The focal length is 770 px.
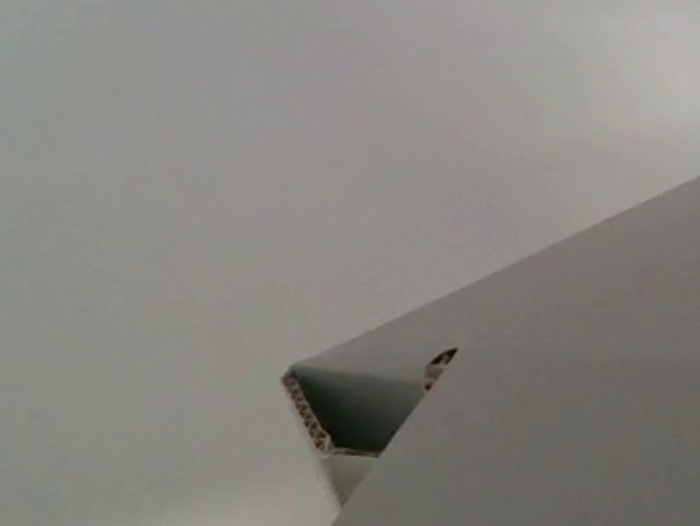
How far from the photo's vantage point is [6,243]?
0.214m

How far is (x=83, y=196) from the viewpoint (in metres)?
0.226

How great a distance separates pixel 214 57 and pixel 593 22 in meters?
0.175

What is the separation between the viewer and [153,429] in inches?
8.12

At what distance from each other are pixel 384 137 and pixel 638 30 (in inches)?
6.15

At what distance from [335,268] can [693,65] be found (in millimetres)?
220

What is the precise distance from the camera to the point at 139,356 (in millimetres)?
213

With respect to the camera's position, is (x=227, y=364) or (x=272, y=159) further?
(x=272, y=159)

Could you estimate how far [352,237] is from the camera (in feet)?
0.825

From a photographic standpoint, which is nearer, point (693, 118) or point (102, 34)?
point (102, 34)

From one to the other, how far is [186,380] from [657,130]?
0.755 feet

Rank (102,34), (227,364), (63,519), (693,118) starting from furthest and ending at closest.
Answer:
1. (693,118)
2. (102,34)
3. (227,364)
4. (63,519)

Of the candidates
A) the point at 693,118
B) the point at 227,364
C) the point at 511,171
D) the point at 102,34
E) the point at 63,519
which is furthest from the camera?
the point at 693,118

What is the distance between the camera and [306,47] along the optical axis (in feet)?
0.906

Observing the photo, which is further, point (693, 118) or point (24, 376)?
point (693, 118)

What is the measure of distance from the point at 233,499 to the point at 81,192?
0.315 feet

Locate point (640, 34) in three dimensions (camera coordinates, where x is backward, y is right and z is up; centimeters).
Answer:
(-34.8, 13.3, 10.5)

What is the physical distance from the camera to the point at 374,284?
0.247 meters

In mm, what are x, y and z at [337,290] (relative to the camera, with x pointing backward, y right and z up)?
(-242, -4, -9)

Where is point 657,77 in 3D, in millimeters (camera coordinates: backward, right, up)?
(-341, 139, 84)

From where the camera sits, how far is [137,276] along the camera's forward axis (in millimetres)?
222

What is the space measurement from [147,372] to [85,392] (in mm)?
16

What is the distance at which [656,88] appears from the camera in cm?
33.8
